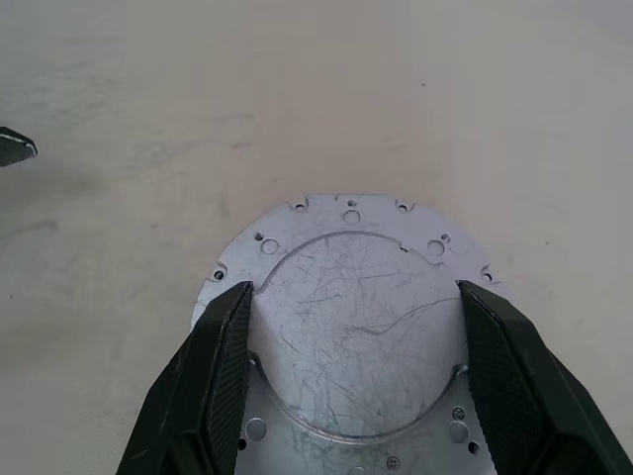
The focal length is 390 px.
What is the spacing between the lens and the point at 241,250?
112mm

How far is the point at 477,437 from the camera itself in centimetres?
8.8

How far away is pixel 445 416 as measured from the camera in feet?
0.293

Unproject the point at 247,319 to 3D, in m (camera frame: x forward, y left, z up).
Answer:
(0.097, 0.016, -0.021)

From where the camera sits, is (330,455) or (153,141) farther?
(153,141)

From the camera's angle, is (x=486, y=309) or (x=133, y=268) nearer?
(x=486, y=309)

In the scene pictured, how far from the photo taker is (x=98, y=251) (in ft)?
0.518

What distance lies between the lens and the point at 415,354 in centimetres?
9.4

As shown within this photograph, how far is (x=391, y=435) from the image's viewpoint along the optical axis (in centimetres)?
8.6

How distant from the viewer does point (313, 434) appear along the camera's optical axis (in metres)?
0.087

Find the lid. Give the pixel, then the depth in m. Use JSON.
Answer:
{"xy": [356, 317], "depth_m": 0.098}

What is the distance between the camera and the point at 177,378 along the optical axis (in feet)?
0.227

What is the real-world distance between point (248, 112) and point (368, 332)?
0.154 metres

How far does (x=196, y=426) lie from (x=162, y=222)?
0.122m

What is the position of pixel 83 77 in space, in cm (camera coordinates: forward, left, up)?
(23.0, 13.7, 9.4)

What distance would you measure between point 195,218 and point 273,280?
0.257 ft

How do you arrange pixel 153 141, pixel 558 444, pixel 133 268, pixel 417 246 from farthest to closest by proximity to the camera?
1. pixel 153 141
2. pixel 133 268
3. pixel 417 246
4. pixel 558 444

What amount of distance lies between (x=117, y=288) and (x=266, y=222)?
73 millimetres
